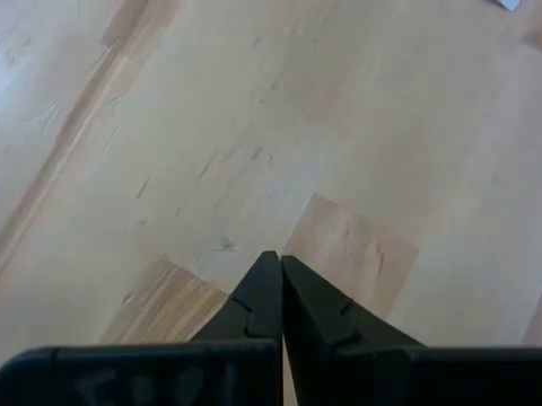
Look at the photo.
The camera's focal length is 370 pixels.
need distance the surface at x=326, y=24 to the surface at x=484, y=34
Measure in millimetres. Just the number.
63

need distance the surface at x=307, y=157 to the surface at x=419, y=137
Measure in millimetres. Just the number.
43

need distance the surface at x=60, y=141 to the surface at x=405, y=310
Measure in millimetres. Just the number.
149

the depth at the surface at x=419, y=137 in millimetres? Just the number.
143

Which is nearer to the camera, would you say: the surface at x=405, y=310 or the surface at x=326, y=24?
surface at x=405, y=310

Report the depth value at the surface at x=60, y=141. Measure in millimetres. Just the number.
144

